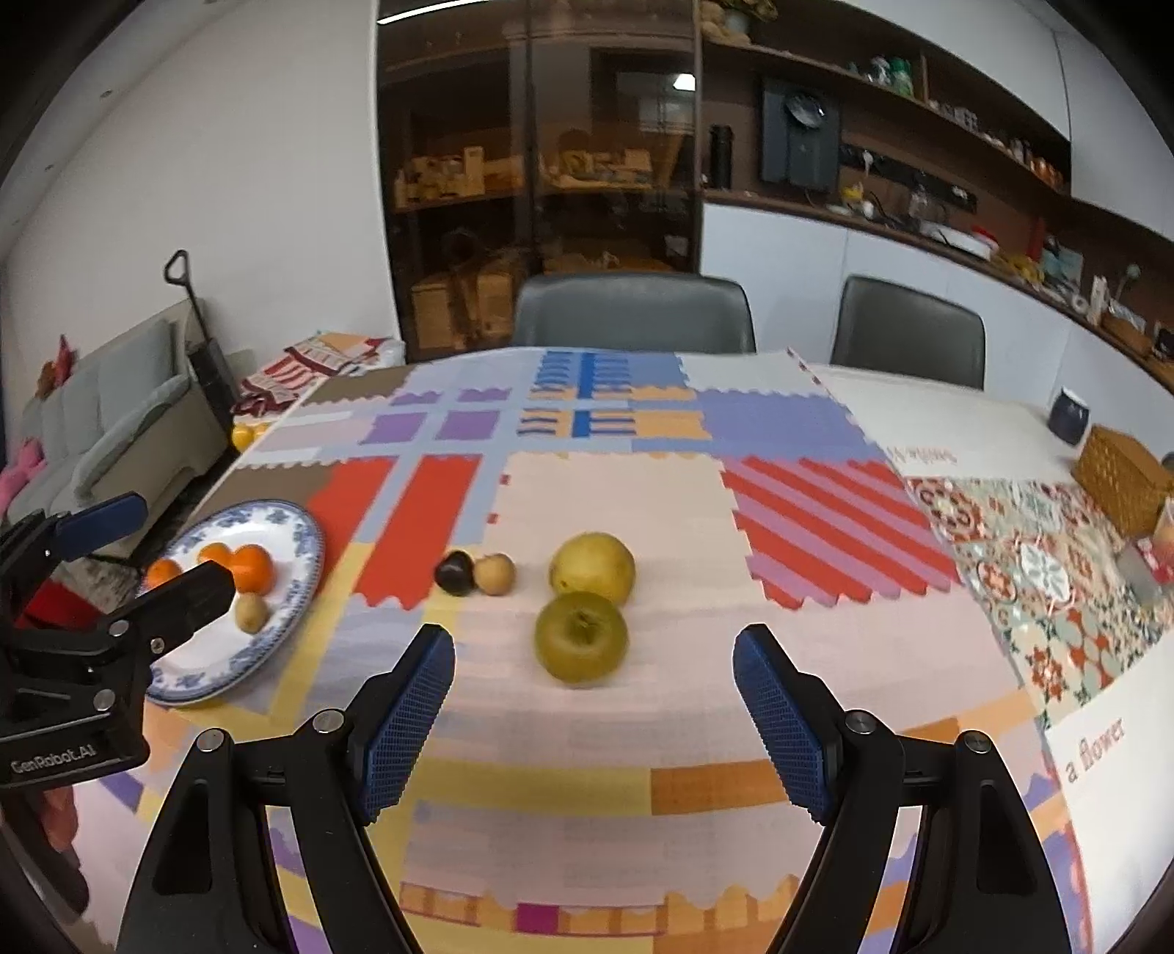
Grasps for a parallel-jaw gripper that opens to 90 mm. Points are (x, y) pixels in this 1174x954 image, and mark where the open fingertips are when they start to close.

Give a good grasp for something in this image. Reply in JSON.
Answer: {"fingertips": [[429, 575], [531, 587]]}

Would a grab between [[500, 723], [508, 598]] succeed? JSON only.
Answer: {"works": false, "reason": "misses"}

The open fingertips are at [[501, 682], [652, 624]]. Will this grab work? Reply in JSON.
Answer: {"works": true}

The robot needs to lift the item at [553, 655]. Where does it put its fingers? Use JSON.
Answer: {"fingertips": [[519, 658], [645, 652]]}

